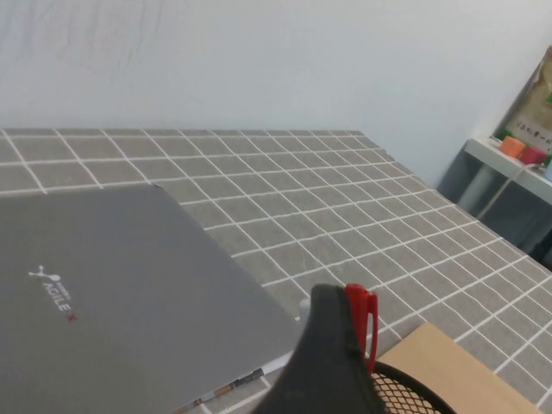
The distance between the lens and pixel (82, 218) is 407 mm.
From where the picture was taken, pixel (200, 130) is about 630 mm away.
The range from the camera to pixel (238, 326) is 366 mm.
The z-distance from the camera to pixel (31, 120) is 486 mm.
